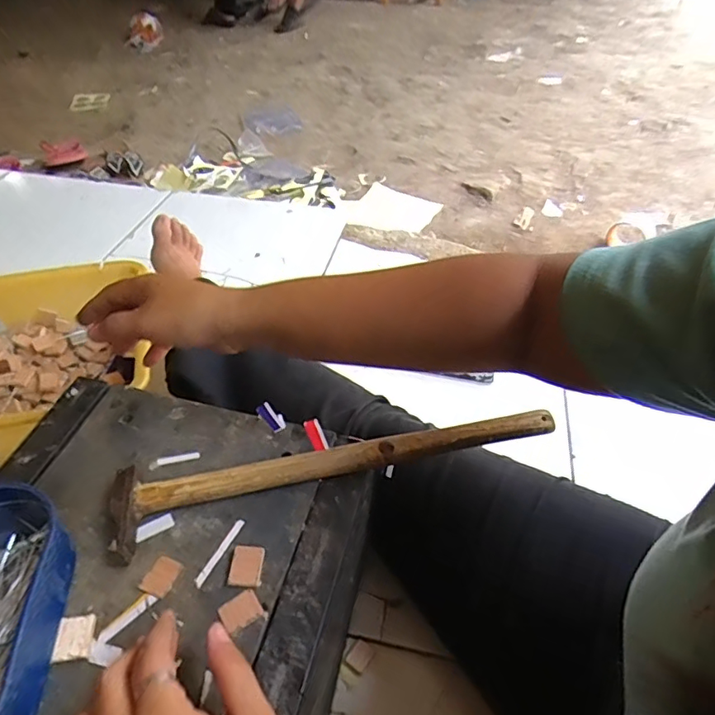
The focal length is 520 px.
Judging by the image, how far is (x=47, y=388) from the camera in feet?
2.176

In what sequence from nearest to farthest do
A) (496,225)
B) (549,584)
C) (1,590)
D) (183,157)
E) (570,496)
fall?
1. (1,590)
2. (549,584)
3. (570,496)
4. (496,225)
5. (183,157)

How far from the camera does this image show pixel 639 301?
0.253 m

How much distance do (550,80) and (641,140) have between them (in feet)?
2.275

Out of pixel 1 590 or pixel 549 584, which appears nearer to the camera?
pixel 1 590

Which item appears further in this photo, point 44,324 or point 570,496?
point 44,324

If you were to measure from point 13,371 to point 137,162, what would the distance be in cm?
86.2

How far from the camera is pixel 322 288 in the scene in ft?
1.147

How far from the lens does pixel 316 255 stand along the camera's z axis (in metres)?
1.054

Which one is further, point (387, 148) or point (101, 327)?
point (387, 148)

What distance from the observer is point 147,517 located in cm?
36.4

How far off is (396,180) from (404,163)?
88 millimetres

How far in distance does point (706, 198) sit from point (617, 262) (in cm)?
126.8

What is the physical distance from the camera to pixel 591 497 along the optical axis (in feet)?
1.511

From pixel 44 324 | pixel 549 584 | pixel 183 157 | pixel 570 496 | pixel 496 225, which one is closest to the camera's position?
pixel 549 584

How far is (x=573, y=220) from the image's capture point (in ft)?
4.053

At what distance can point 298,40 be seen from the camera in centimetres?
237.2

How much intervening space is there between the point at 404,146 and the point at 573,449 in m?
1.107

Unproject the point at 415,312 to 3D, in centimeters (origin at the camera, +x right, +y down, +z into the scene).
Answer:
(3.8, -2.9, 33.4)

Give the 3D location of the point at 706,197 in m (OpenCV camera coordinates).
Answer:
(0.864, -0.396, 1.280)

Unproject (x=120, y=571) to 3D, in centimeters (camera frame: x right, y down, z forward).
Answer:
(-15.6, 14.1, 33.9)

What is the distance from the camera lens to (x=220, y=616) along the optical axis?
31.8cm

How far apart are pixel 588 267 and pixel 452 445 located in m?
0.170
